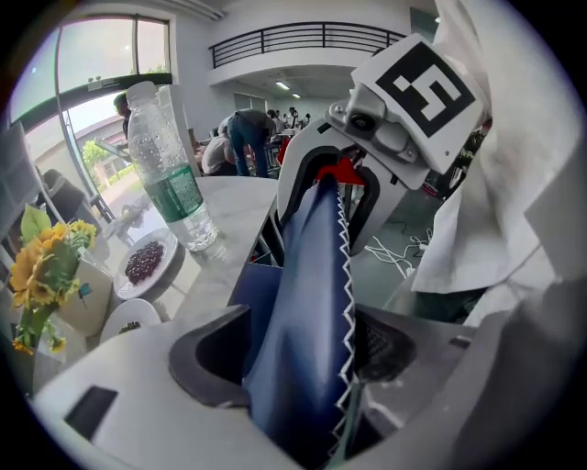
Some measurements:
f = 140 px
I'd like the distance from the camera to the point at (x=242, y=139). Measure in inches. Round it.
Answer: 58
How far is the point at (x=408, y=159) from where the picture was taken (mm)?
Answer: 98
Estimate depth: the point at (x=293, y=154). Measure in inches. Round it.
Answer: 5
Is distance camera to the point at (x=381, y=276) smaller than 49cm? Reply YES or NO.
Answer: NO
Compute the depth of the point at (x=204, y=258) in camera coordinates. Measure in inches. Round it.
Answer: 7
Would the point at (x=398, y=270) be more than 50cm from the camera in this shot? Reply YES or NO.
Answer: YES
